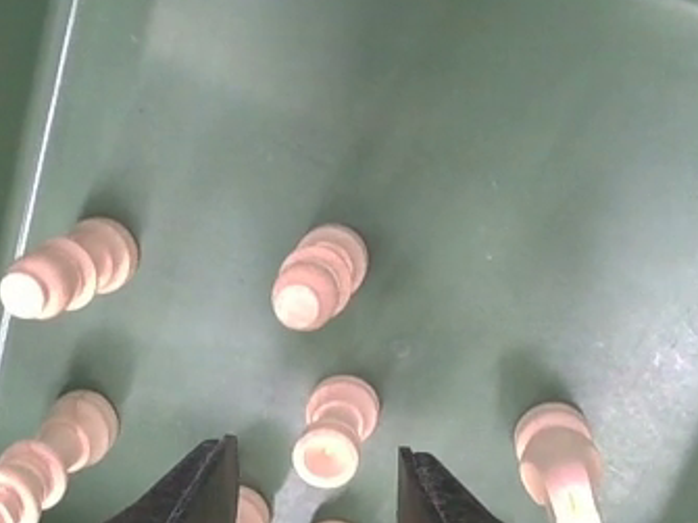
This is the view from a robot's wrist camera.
<question>In screen terms, is the small cream wooden pawn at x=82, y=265 up or down from the green tray at x=646, y=130?</question>
<answer>Down</answer>
<question>Is the width of the small cream wooden pawn greater than 0.99 inches?</question>
<answer>No</answer>
<question>When the small cream wooden pawn is moved to the green tray at x=646, y=130, does it go right or left in the photo?</question>
<answer>Right</answer>
